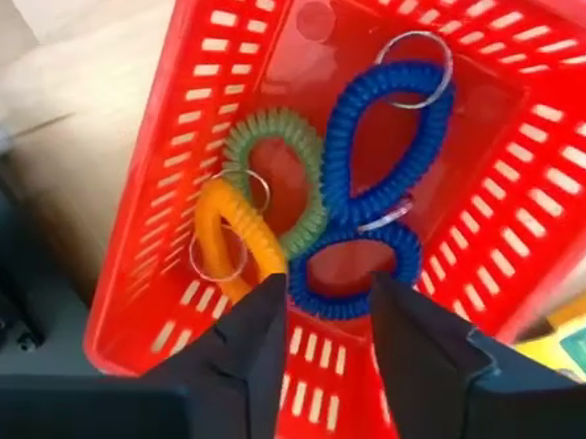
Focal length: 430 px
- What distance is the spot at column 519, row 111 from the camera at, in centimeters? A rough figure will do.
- 14 centimeters
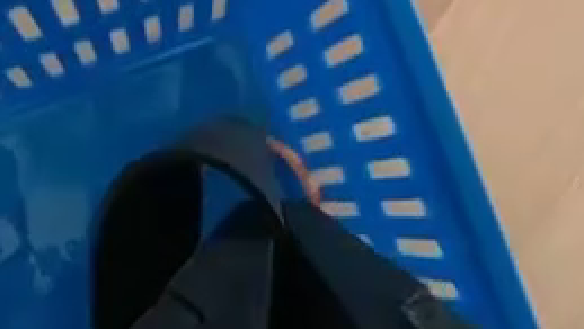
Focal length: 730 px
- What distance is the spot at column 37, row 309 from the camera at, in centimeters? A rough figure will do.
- 15 centimeters
